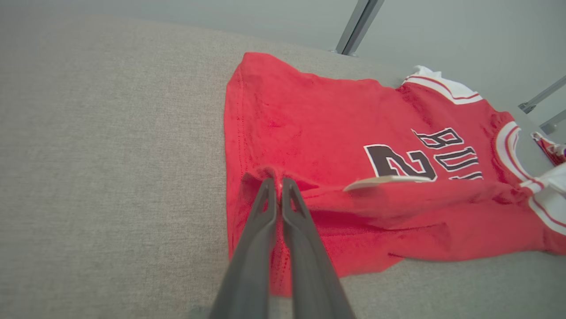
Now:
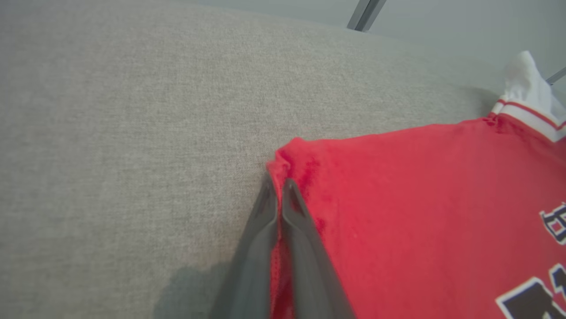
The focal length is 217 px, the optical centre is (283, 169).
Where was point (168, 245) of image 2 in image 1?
[183, 149]
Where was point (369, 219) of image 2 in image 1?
[293, 152]
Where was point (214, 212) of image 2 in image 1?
[208, 139]
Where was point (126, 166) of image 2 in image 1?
[165, 115]
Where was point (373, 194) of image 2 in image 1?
[300, 141]
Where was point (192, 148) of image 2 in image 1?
[200, 110]
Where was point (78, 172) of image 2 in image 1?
[142, 114]
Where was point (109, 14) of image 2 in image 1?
[157, 37]
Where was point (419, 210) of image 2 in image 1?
[328, 152]
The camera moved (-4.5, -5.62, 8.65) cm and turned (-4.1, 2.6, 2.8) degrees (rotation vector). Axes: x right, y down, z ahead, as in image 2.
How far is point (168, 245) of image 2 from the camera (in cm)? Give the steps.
Match in image 1: (183, 149)
Lens distortion: small
With the camera's turn undone = (183, 149) rotated by (4.1, -2.6, -2.8) degrees = (169, 138)
Disparity in y = 138 - 245 = -107 px
Pixels from centre = 138 - 169 = -31 px
Depth = (focal length * move down - pixels from centre * move ahead) / disparity = (217 * (-5.62) - (-31) * 8.65) / (-107) = (-1219.54 - (-268.15)) / (-107) = -951.39 / (-107) = 8.9 cm
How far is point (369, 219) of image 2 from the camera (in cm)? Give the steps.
Match in image 1: (293, 152)
Lens distortion: small
With the camera's turn undone = (293, 152) rotated by (4.1, -2.6, -2.8) degrees = (282, 136)
Disparity in x = 282 - 369 = -87 px
Pixels from centre = 282 - 283 = -1 px
Depth = (focal length * move right - pixels from centre * move ahead) / disparity = (217 * (-4.5) - (-1) * 8.65) / (-87) = (-976.5 - (-8.65)) / (-87) = -967.85 / (-87) = 11.1 cm
